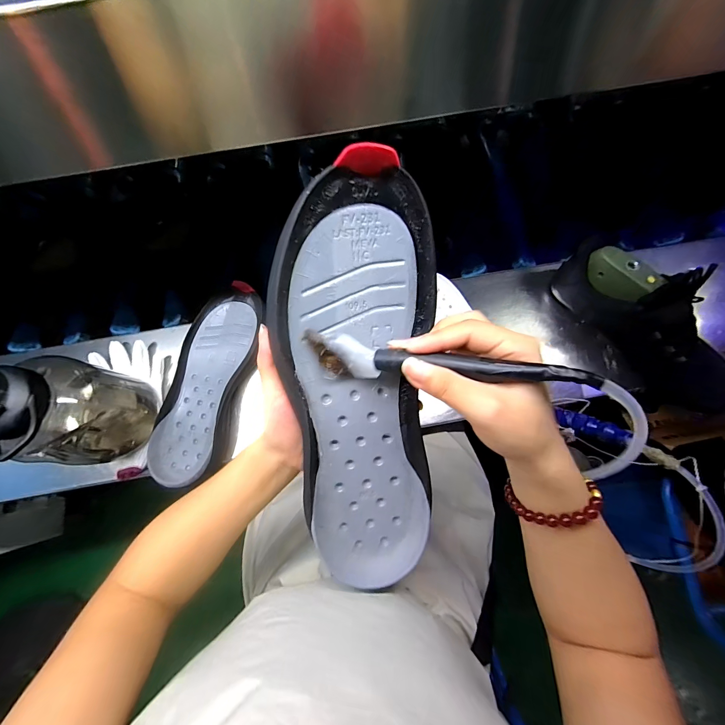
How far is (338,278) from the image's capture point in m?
0.235

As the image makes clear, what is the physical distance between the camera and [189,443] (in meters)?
0.492

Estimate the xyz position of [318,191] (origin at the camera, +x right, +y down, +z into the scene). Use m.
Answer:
(-0.028, -0.106, 0.205)

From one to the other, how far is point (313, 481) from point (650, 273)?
19.24 inches

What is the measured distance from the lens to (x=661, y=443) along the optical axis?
554 mm

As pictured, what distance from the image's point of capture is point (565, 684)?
0.780ft

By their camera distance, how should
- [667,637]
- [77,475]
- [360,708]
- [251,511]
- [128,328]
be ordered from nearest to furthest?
[360,708], [251,511], [77,475], [128,328], [667,637]

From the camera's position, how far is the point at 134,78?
1.534 ft

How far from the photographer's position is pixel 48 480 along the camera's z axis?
517mm

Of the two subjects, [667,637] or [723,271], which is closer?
[723,271]

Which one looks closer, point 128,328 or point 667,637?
point 128,328

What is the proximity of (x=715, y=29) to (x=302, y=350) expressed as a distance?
74.6 centimetres

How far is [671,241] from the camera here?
583 mm

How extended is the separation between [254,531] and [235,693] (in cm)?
33.5

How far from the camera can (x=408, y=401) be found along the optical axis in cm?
25.5

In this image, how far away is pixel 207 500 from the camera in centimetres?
28.0

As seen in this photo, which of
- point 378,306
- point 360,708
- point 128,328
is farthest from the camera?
point 128,328

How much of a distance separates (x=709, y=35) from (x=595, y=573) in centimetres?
73.9

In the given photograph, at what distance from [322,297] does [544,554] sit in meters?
0.248

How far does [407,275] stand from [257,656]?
0.858 ft

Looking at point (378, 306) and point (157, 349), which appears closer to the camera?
point (378, 306)

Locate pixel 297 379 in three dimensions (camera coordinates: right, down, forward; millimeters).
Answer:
(-48, 13, 245)

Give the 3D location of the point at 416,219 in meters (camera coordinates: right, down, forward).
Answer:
(0.036, -0.097, 0.223)
